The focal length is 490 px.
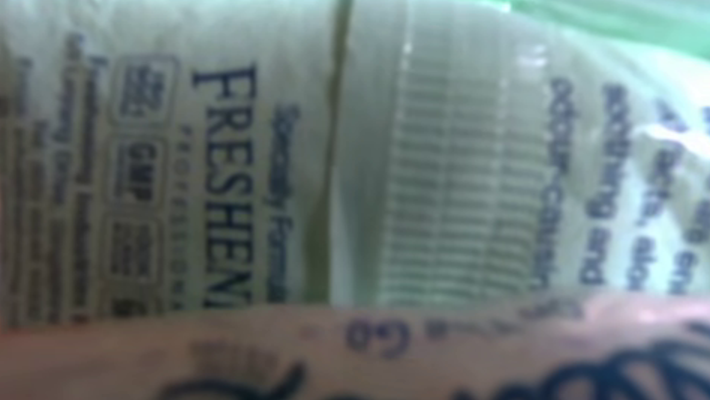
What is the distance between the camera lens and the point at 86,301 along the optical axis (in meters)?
0.101

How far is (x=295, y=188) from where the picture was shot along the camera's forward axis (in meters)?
0.097

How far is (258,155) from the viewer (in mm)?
95

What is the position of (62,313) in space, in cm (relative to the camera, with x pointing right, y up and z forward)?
(-6.1, -2.4, 10.2)

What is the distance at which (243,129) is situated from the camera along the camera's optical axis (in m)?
0.095

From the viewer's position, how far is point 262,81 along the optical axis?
0.311 feet

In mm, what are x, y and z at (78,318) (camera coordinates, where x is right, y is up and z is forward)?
(-57, -24, 102)

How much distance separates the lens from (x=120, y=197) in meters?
0.097

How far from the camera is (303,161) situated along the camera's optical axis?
0.096m

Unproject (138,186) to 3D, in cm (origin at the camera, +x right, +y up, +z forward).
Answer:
(-4.2, 0.3, 9.6)

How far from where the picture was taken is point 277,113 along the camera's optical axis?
0.095m

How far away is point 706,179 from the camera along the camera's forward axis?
0.100 m
